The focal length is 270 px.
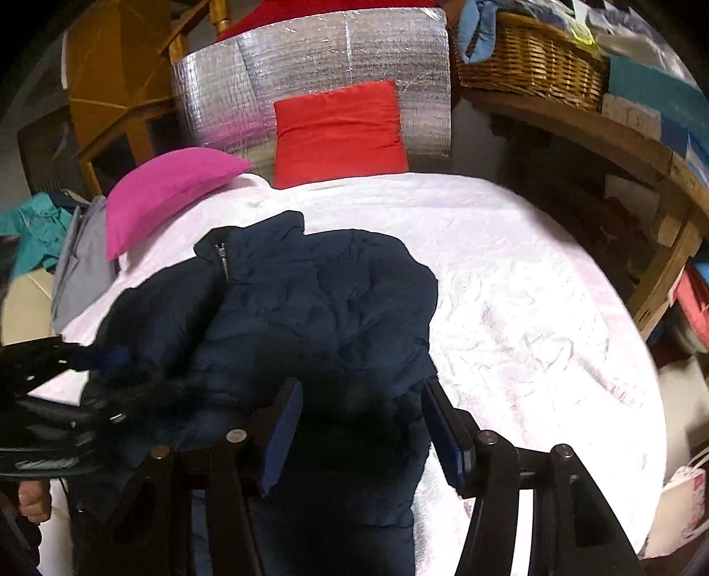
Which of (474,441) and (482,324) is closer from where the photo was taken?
(474,441)

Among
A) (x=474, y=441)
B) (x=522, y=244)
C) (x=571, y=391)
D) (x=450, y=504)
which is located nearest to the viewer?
(x=474, y=441)

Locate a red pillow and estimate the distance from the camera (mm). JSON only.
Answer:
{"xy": [341, 133], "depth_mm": 668}

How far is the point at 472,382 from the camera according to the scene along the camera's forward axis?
0.754ft

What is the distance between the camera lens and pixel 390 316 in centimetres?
23.0

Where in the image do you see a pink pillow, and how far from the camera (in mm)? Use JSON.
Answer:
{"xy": [173, 191], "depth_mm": 450}

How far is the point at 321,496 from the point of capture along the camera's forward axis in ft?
0.50

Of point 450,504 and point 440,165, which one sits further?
point 440,165

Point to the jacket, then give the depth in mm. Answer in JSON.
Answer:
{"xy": [319, 301], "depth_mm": 270}

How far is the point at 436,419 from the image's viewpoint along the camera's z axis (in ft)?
0.31

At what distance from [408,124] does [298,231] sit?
0.69 meters

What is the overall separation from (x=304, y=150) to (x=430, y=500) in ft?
2.71

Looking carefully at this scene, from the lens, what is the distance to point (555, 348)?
0.780ft

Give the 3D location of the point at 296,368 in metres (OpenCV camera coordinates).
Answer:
(-0.052, 0.047, 0.219)

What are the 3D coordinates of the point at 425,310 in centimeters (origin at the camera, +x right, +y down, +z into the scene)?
(6.0, -0.1, 23.9)

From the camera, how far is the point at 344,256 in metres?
0.32

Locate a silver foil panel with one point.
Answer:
[310,58]

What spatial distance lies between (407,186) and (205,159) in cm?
47.8

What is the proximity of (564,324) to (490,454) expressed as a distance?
0.28m

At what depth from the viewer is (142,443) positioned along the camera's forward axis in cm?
18.7

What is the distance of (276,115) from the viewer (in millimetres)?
712

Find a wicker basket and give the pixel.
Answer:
[527,62]
